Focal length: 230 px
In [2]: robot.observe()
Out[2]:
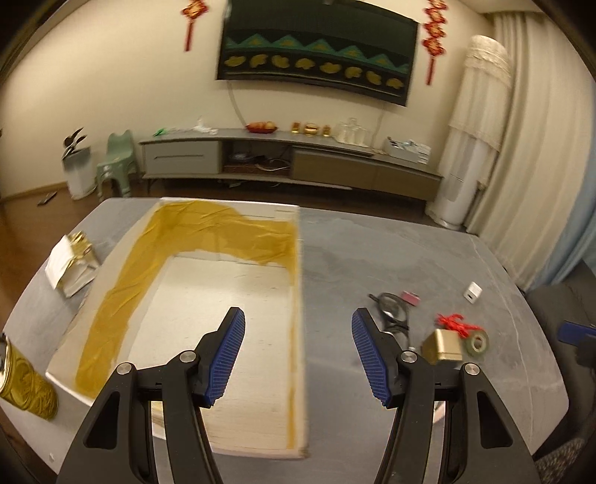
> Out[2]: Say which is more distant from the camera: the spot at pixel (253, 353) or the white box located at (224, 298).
white box located at (224, 298)
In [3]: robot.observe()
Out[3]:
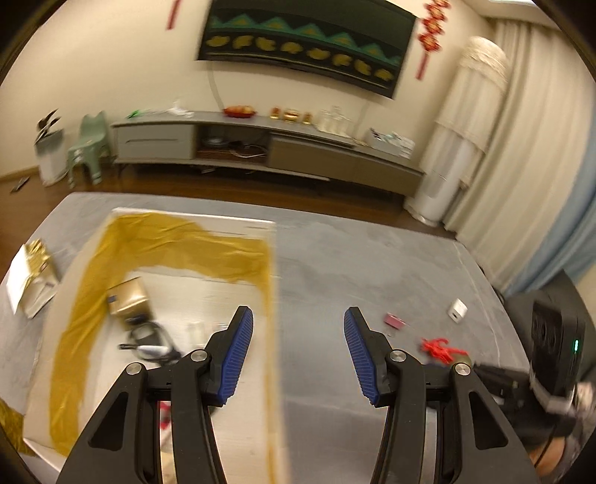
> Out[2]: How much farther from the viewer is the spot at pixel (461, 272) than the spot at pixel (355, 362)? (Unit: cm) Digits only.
18.6
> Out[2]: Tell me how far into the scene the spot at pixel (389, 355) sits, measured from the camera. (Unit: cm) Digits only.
7.7
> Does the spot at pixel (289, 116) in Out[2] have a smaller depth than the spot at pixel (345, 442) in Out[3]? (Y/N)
N
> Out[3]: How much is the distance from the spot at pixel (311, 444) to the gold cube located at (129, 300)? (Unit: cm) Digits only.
27.6
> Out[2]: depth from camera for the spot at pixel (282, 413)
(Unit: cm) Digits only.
21.0
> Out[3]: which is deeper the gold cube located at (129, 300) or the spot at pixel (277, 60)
spot at pixel (277, 60)
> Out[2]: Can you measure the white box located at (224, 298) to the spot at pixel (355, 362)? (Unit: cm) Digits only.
21.1
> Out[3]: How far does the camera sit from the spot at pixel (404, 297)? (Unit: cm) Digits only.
40.2
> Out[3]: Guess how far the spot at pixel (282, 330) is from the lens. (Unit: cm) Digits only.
30.2
